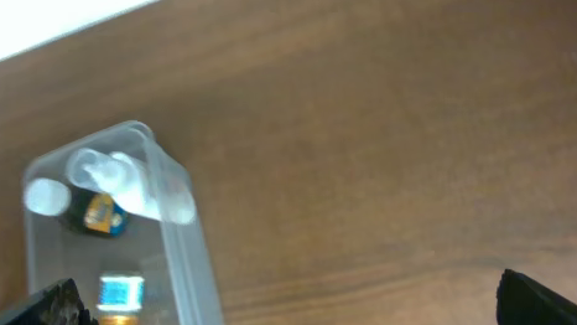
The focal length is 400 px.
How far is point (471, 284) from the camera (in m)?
0.346
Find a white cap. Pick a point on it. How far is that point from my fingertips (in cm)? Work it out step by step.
Where the fingertips would meet: pixel (271, 302), depth ≈ 9.5 cm
White cap: pixel (46, 197), depth ≈ 34.3 cm
Ahead = object depth - fingertip depth = 34.3 - 9.5 = 24.8 cm
Right of the fingertips ≈ -19.4 cm
Down from the fingertips ≈ 0.2 cm
Straight-line distance = sqrt(ahead^2 + right^2 + down^2) = sqrt(24.8^2 + (-19.4)^2 + 0.2^2) = 31.5 cm
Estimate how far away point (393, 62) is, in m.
0.428
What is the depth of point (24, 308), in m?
0.074
